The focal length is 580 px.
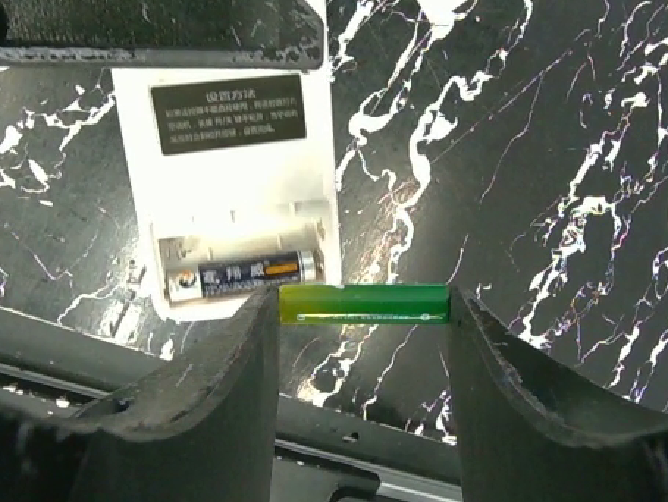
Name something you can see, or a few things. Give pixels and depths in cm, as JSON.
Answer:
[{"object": "dark label", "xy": [226, 115], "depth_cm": 14.5}, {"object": "thin green battery", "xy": [366, 303], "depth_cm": 14.4}]

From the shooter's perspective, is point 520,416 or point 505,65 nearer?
point 520,416

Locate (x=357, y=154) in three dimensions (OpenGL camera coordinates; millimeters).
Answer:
(14, 58, -345)

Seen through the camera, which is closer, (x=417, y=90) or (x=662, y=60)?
(x=417, y=90)

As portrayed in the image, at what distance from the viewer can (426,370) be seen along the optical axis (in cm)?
40.8

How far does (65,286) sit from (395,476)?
0.270m

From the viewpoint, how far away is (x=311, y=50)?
139 mm

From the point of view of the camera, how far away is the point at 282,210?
16.0cm

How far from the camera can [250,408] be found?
0.337 feet

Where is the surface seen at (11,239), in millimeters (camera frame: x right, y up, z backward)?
(-170, 6, -313)

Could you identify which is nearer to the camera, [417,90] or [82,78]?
[82,78]

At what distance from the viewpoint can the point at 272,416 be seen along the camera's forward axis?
127mm

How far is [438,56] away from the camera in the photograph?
33.8 centimetres

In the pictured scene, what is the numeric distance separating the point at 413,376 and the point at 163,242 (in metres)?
0.287

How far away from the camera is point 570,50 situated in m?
0.357

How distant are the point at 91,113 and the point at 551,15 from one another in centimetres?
27.6

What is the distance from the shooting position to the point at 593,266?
0.417 meters

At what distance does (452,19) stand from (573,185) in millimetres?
146
